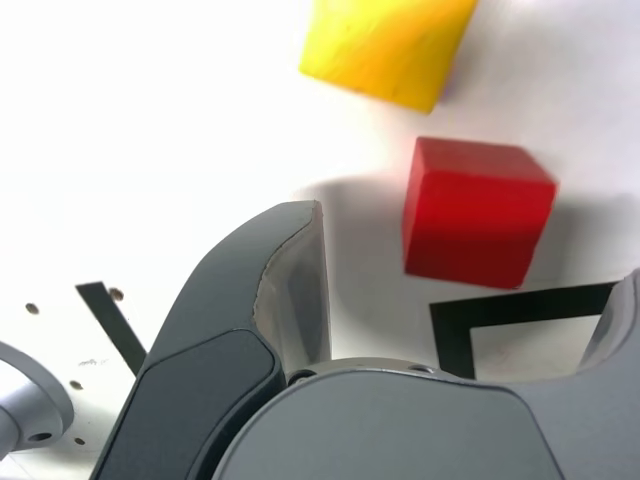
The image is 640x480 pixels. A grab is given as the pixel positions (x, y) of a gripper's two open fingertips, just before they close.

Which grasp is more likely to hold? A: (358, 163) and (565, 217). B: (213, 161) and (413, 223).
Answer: A

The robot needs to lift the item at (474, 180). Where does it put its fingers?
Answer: [[349, 213], [591, 173]]

